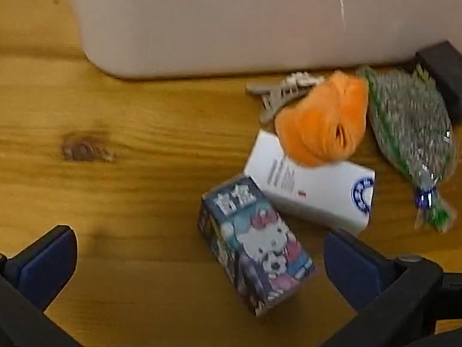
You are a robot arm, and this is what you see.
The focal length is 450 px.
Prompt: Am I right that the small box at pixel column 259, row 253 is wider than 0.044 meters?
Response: Nope.

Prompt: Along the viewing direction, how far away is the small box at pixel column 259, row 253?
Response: Approximately 16.1 centimeters.

